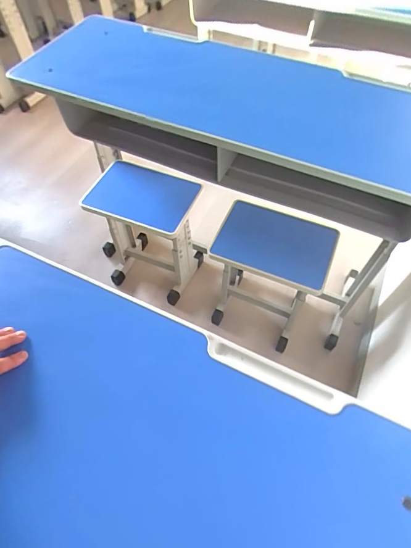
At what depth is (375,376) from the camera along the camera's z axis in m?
0.983

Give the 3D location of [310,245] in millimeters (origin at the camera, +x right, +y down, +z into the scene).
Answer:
(327, -89, 1085)

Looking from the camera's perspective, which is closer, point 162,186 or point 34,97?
point 162,186

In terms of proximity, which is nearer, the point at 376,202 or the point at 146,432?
the point at 146,432

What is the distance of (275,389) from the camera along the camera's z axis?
0.484 m

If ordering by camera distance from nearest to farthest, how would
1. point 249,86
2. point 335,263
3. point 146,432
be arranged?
point 146,432 < point 249,86 < point 335,263

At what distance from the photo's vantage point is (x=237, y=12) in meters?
1.030

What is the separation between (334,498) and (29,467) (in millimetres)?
400

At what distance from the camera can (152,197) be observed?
1.260 metres

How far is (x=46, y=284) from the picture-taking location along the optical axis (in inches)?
22.25

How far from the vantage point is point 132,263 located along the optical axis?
1455 millimetres

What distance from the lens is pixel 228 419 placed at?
49.3cm

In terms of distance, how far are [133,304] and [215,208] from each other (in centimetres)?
128.1

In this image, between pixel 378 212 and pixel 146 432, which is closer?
pixel 146 432

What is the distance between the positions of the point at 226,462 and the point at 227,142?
1.978 ft

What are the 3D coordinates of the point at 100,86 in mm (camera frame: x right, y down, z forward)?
(-277, -495, 921)

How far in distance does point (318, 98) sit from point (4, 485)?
1.056 m

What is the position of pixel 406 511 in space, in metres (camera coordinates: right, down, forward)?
(0.229, 0.270, 0.398)

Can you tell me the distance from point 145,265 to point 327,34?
1.124 meters

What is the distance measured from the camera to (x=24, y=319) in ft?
1.809

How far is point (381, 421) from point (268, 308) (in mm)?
847

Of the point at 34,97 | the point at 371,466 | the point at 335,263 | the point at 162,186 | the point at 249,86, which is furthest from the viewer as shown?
the point at 34,97

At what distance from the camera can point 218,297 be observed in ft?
4.386
